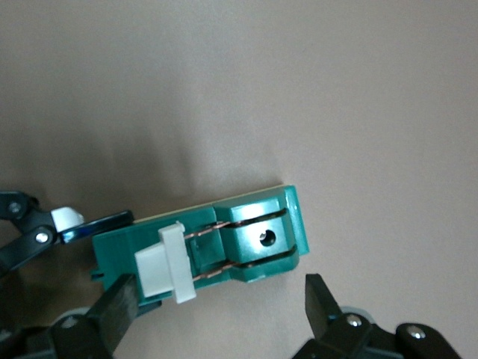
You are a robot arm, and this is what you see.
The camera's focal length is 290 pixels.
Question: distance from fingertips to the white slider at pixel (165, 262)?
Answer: 3.9 centimeters

